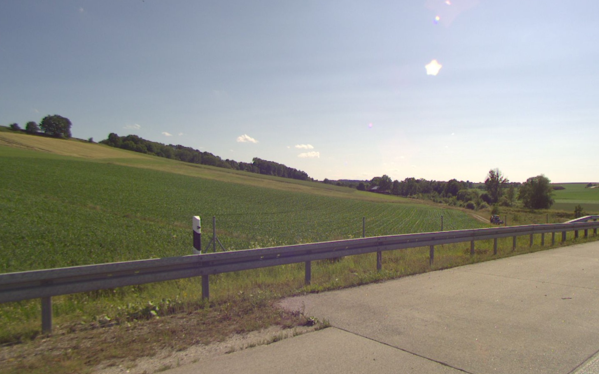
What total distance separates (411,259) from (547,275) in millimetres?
3137

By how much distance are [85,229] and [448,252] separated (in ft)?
133

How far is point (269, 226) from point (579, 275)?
6060 cm

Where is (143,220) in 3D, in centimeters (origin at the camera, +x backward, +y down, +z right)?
(-5360, 421, -2000)

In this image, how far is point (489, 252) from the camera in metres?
10.9

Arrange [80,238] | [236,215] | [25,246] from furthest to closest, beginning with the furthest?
[236,215]
[80,238]
[25,246]

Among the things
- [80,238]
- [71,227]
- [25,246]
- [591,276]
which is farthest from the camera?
[71,227]

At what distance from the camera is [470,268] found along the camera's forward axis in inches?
352

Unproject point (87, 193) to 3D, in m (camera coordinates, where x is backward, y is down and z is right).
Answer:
(-75.07, 1.24, -37.92)

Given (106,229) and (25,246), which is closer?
(25,246)

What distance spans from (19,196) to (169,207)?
73.9ft

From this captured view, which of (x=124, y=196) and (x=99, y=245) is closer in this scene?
(x=99, y=245)

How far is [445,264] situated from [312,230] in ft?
191

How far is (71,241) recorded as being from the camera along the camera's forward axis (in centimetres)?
3747

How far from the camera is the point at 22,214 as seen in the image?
46.3m

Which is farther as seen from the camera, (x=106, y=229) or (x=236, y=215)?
(x=236, y=215)

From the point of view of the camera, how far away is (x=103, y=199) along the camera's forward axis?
71.1 meters

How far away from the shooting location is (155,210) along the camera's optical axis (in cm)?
6689

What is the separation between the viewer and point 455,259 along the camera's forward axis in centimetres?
983

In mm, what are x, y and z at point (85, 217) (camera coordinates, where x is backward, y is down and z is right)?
(-50552, 3531, -25795)

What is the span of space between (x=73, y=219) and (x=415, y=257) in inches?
1851

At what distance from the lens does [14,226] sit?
39915 millimetres

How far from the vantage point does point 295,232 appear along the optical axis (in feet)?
204
